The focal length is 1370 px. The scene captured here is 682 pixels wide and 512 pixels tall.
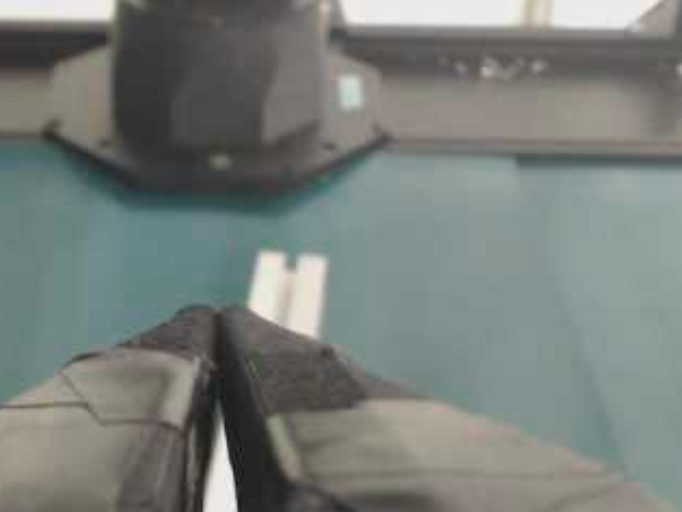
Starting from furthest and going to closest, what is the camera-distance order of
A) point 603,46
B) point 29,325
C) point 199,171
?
1. point 603,46
2. point 199,171
3. point 29,325

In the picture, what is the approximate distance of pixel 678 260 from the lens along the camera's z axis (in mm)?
758

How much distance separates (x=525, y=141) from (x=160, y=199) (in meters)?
0.235

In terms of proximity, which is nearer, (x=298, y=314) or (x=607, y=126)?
(x=298, y=314)

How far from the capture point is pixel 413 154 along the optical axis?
2.759ft

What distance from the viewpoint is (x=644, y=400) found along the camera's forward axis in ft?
2.108

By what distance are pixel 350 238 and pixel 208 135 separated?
0.112 meters

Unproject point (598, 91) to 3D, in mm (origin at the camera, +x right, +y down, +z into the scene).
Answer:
(174, -111, 947)

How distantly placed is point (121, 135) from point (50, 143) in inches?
1.90

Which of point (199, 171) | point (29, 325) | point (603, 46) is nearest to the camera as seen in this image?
point (29, 325)

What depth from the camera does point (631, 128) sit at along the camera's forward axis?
0.900 metres

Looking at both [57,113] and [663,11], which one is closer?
[57,113]

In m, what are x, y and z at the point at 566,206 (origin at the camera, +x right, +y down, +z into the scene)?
(0.129, -0.029, 0.803)

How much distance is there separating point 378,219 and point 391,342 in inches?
4.81

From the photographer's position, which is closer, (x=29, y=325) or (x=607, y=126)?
(x=29, y=325)

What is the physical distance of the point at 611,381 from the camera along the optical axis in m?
0.653

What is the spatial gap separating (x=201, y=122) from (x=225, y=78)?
0.096 ft

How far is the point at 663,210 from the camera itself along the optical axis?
0.805 m

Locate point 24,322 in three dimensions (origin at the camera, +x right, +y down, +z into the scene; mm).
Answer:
(-153, 32, 658)

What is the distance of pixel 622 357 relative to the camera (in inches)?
26.47

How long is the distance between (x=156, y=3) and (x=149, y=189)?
0.106 metres

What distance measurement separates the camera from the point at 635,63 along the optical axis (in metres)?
0.993

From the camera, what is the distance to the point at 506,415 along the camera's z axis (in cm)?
62.1
